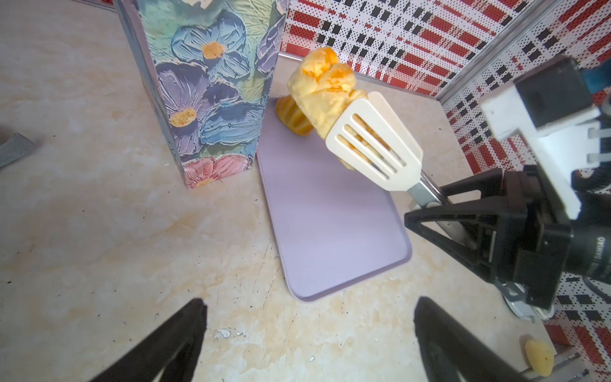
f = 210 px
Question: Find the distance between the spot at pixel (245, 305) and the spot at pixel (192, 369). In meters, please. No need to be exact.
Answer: The distance is about 0.23 m.

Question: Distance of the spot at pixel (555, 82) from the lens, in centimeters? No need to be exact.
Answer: Roughly 13 cm from the viewpoint.

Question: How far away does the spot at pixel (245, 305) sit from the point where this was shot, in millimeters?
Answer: Its depth is about 301 mm.

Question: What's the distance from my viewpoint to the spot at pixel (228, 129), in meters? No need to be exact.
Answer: Looks like 0.27 m.

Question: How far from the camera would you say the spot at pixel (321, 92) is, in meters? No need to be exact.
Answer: Its depth is about 0.19 m.

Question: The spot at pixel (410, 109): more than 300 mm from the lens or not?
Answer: Yes

